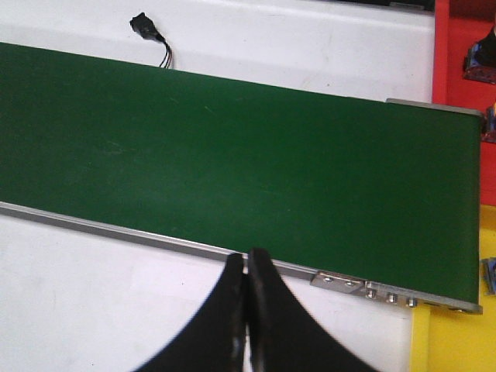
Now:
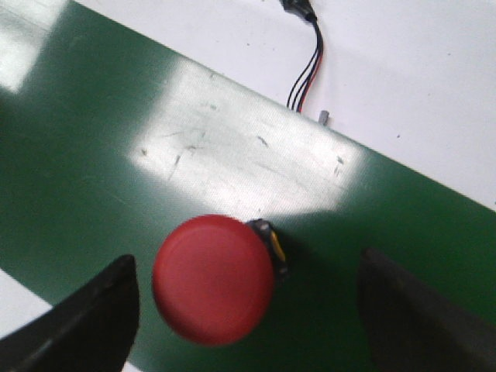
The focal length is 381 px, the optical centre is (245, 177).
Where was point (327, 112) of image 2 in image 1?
hidden
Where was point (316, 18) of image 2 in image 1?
[164, 38]
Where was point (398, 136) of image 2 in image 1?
hidden
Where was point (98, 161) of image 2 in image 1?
[35, 121]
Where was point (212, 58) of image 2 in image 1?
hidden
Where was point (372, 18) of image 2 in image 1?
[197, 32]
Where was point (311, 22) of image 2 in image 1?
[161, 40]
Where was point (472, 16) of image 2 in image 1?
[252, 19]
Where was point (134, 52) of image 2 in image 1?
[47, 60]
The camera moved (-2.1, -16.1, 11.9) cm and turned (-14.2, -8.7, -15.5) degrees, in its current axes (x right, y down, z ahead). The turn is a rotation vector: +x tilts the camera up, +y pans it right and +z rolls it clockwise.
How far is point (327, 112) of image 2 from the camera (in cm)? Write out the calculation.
In image 1: hidden, so can't triangulate
Estimated depth ~ 25.9 cm
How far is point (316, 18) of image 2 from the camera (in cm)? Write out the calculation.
In image 1: (164, 38)
Lens distortion: small
Without the rotation = (164, 38) rotated by (14.2, 8.7, 15.5) degrees = (274, -90)
Shift in y = -90 - 18 = -108 px
Pixels from centre = -90 - 177 = -267 px
Depth = (focal length * move down - pixels from centre * move ahead) / shift = (381 * (-16.1) - (-267) * 11.9) / (-108) = (-6134.1 - (-3177.3)) / (-108) = -2956.8 / (-108) = 27.4 cm
